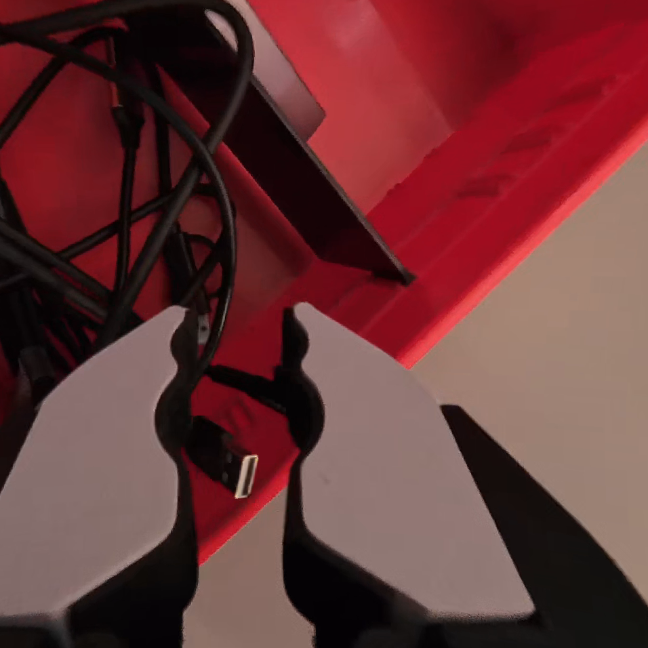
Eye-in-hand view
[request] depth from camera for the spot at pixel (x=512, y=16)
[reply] 25.7 cm
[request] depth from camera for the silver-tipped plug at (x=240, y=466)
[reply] 14.1 cm
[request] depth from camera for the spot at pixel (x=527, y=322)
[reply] 29.2 cm
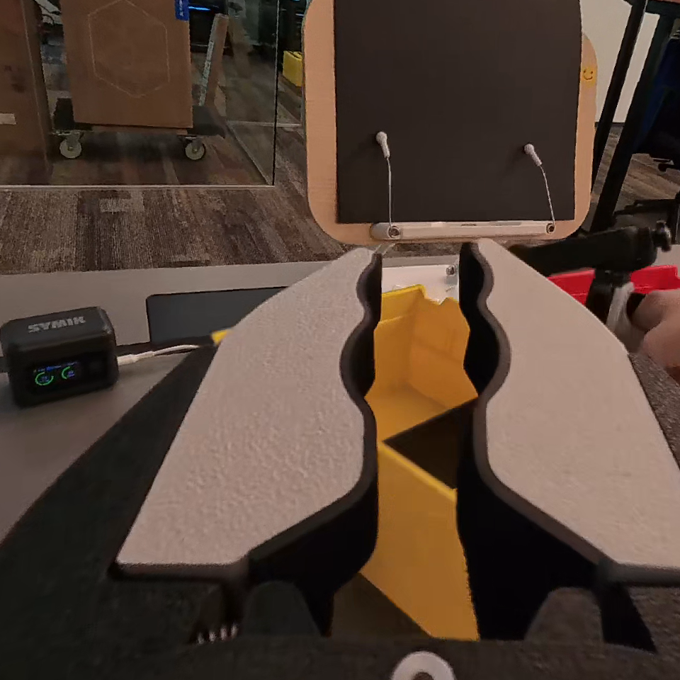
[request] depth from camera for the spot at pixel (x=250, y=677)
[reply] 5.5 cm
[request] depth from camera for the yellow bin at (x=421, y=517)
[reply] 28.8 cm
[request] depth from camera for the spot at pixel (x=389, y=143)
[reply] 52.8 cm
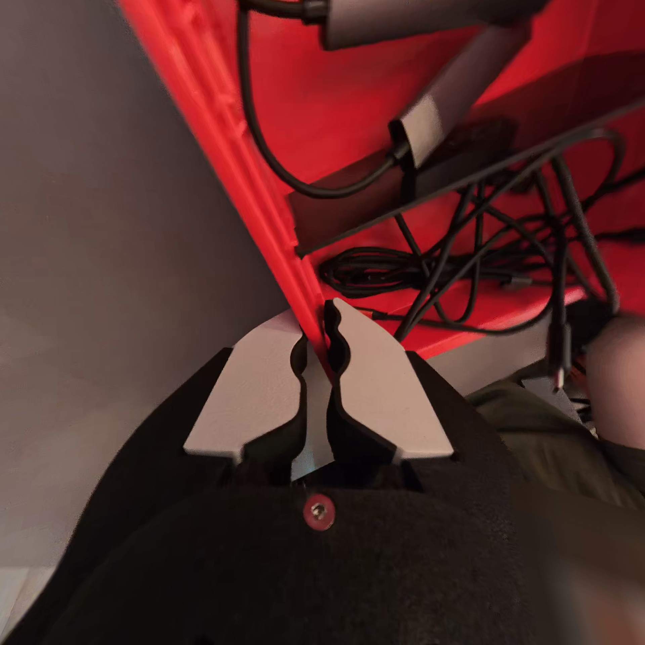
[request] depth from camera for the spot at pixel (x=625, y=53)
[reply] 12.9 cm
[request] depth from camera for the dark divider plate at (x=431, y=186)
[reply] 11.0 cm
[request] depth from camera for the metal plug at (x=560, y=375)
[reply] 14.1 cm
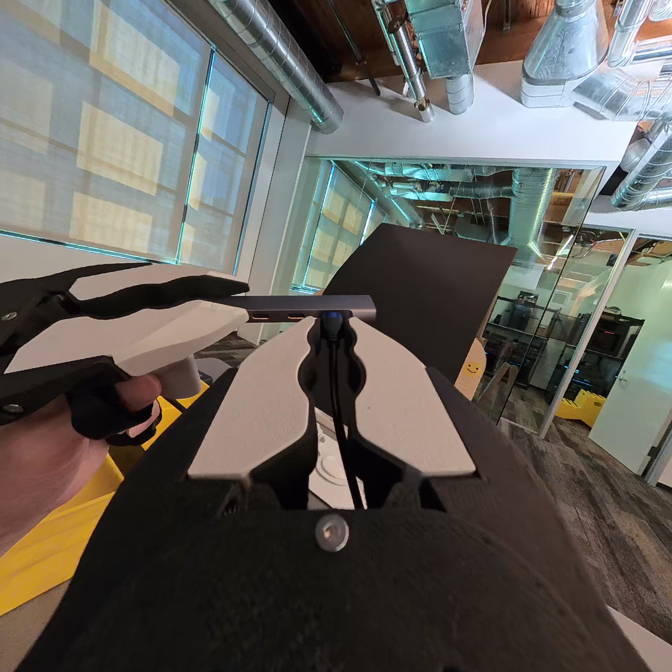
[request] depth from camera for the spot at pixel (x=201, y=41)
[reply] 251.8 cm
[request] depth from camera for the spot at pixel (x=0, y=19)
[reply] 167.7 cm
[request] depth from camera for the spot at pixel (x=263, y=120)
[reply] 324.0 cm
